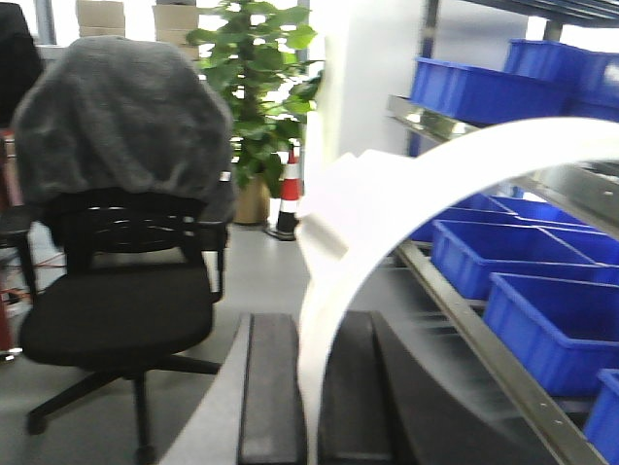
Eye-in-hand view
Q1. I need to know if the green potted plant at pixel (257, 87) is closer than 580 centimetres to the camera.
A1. Yes

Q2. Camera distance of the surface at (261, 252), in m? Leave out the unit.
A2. 2.543

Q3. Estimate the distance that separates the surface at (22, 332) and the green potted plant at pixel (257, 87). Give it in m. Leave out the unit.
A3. 1.687

